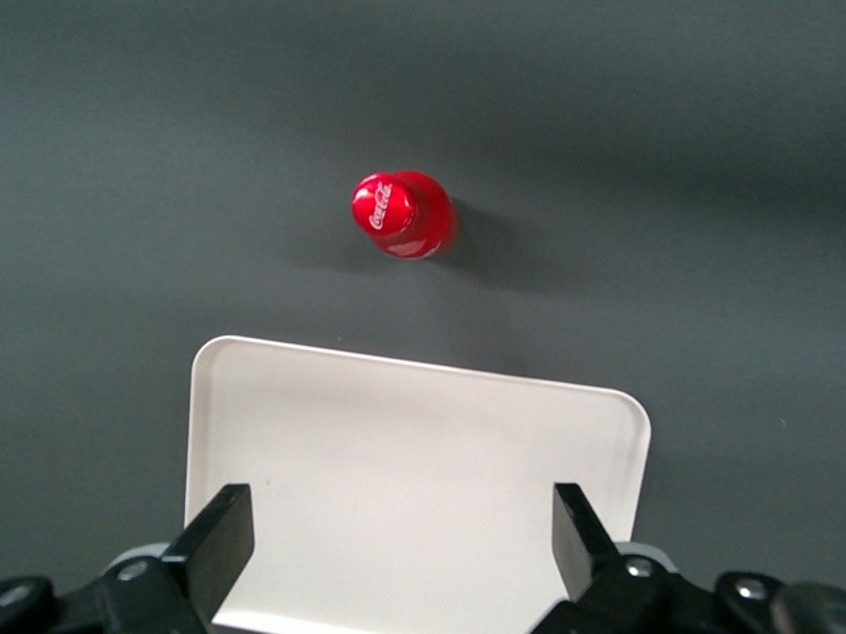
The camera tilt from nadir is 9 deg.
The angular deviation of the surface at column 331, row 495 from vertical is 90 deg.
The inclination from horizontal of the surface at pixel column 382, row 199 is 7 deg.
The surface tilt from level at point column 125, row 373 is 0 deg.
